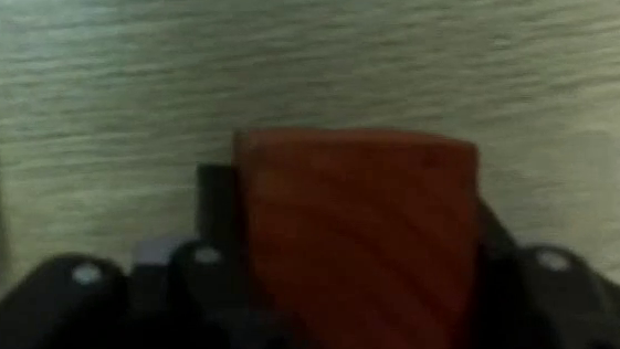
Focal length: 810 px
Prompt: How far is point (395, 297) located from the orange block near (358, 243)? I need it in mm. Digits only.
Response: 11

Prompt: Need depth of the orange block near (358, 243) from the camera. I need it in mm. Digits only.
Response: 141

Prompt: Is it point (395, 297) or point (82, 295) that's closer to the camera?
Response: point (82, 295)

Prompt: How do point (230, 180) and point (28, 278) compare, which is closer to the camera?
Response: point (28, 278)

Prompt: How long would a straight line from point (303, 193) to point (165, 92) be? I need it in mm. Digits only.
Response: 47

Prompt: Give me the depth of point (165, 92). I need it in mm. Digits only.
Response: 170

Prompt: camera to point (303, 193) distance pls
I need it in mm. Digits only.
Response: 139

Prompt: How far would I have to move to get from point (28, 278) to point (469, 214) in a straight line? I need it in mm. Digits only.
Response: 74

